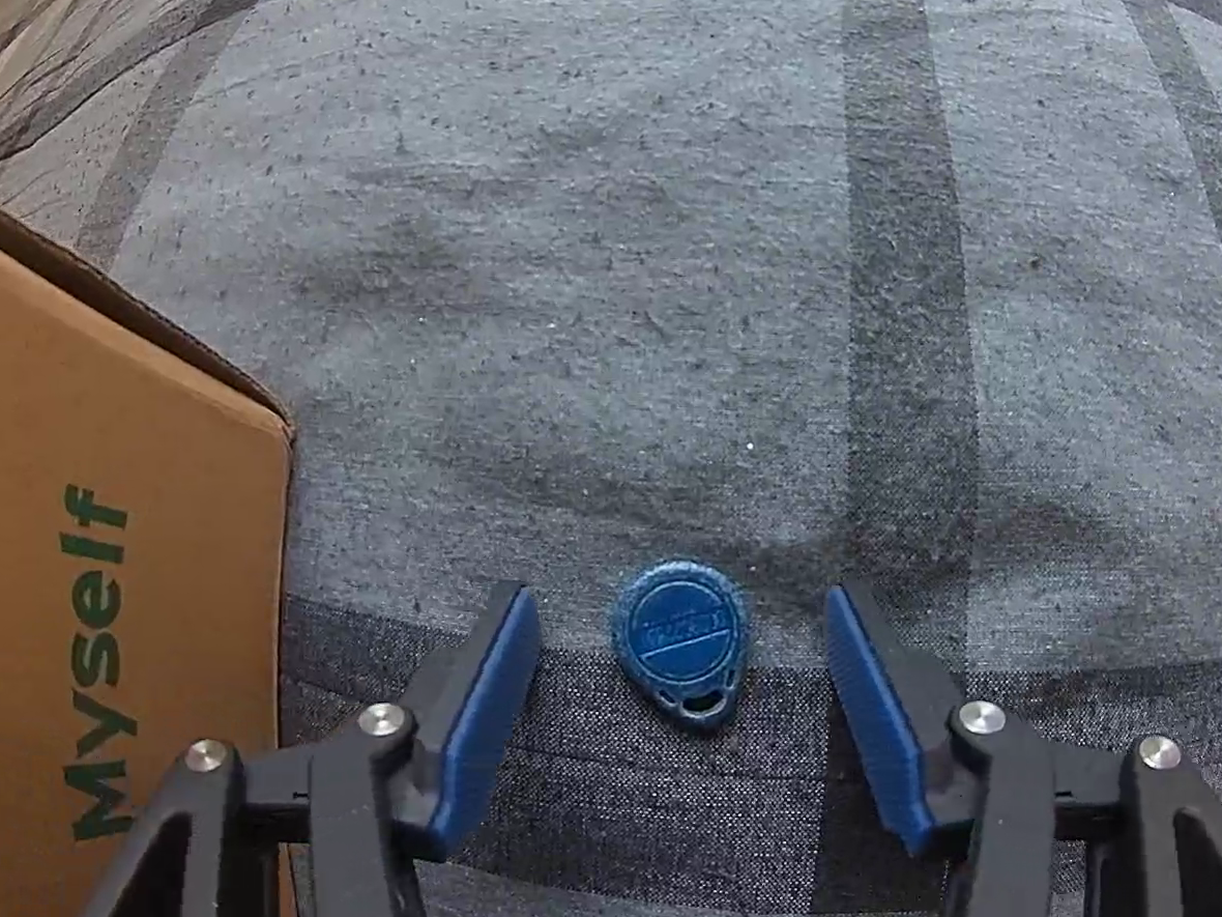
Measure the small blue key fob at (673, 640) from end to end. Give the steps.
Actual size ≈ 2.7 cm
Edges: (612, 627), (746, 656)
Apparent size = √((746 − 612)² + (656 − 627)²) = 137 px
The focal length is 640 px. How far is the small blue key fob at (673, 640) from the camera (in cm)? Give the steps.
Depth = focal length × actual size / apparent size = 640 × 2.7 / 137 = 12.6 cm
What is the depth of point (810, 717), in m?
0.116
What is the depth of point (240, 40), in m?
0.197
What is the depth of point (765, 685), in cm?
11.9
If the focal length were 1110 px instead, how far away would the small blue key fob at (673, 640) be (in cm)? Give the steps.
Depth = focal length × actual size / apparent size = 1110 × 2.7 / 137 = 21.9 cm
